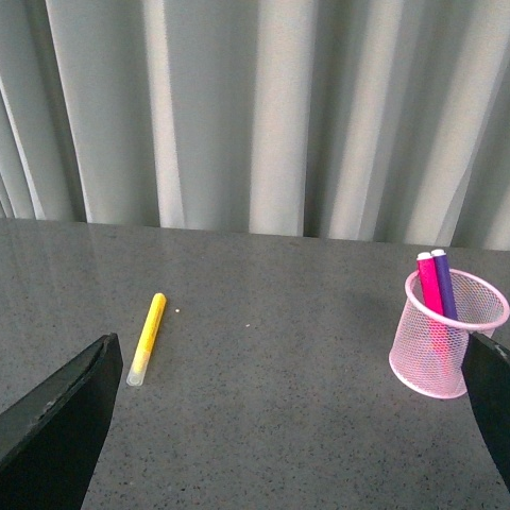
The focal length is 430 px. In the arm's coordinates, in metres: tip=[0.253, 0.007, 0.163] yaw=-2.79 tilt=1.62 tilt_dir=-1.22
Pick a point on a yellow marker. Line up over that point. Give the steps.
Yellow marker: at (146, 337)
Where the gripper would land: below the picture
Gap right in the picture ≈ -0.110 m
Gap up in the picture ≈ 0.282 m
Picture right, in the arm's axes = (cos(yaw), sin(yaw)) = (cos(-2.79), sin(-2.79)) = (-0.939, -0.344)
Picture up, in the arm's axes = (-sin(yaw), cos(yaw)) = (0.344, -0.939)
Move = gap right × picture right + gap up × picture up = -0.110 × (-0.939, -0.344) + 0.282 × (0.344, -0.939) = (0.200, -0.227) m
Target = tip + move = (0.253, 0.007) + (0.200, -0.227) = (0.453, -0.220) m
Length of the move = √(0.200² + (-0.227)²) = 0.303 m
Already lined up (within 0.02 m)? 0.303 ≥ 0.02, so no
